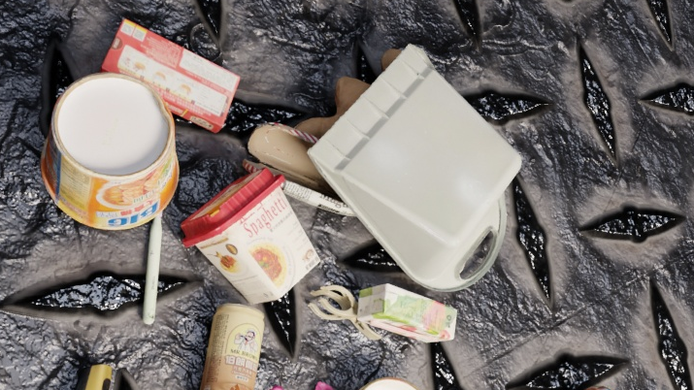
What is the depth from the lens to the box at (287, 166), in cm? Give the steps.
Edges: (245, 160), (355, 214)
Actual span across the view ~ 14.9 cm
Span in pixels = sqrt((355 - 245)**2 + (214 - 160)**2) = 123 px
Focal length ~ 890 px
Distance from the camera = focal length * actual span / span in pixels = 890 * 14.9 / 123 = 107.8 cm
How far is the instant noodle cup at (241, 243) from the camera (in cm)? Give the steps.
Edges: (218, 192), (293, 287)
Actual span across the view ~ 13.7 cm
Span in pixels = sqrt((293 - 218)**2 + (287 - 192)**2) = 121 px
Distance from the camera = focal length * actual span / span in pixels = 890 * 13.7 / 121 = 100.8 cm
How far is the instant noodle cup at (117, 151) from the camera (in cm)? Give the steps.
Edges: (111, 72), (111, 230)
Actual span across the view ~ 16.9 cm
Span in pixels = 230 - 72 = 158 px
Distance from the camera = focal length * actual span / span in pixels = 890 * 16.9 / 158 = 95.2 cm
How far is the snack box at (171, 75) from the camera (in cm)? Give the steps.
Edges: (110, 46), (230, 107)
Actual span across the view ~ 16.0 cm
Span in pixels = sqrt((230 - 110)**2 + (107 - 46)**2) = 135 px
Distance from the camera = focal length * actual span / span in pixels = 890 * 16.0 / 135 = 105.5 cm
